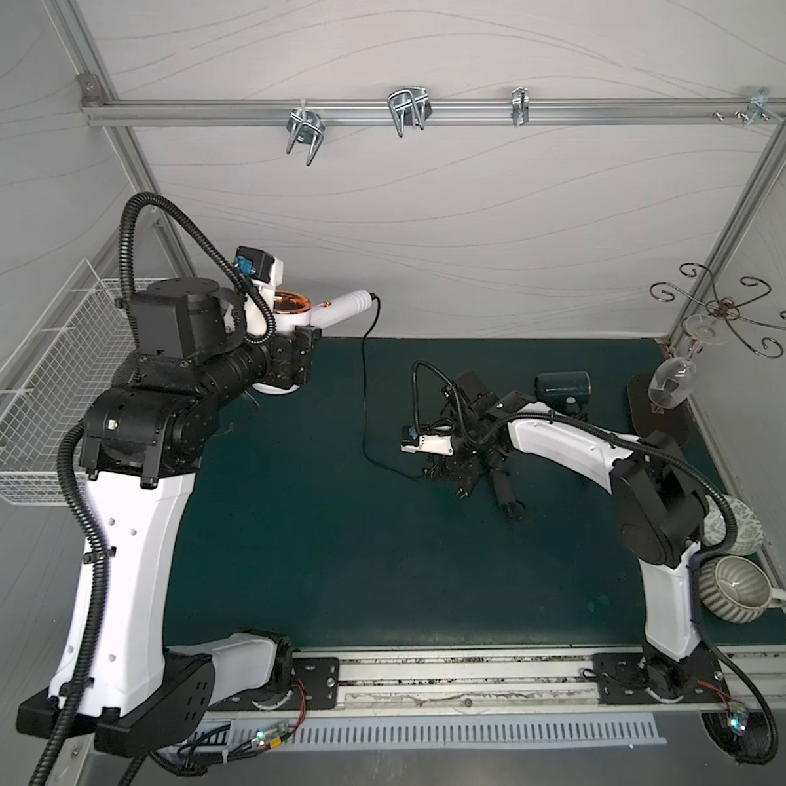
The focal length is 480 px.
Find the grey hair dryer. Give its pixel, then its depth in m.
(496, 454), 0.977 m
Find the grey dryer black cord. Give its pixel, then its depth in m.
(464, 493), 0.955 m
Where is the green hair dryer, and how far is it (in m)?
(578, 383), 1.065 m
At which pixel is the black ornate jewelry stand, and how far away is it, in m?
(719, 321), 0.852 m
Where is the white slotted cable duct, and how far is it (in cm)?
(302, 733), 71.0 cm
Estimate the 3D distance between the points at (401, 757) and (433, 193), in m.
0.960
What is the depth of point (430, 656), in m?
0.783
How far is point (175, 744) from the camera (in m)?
0.405
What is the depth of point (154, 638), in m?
0.388
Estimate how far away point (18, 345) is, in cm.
62.3
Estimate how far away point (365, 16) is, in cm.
74.6
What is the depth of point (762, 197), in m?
0.946
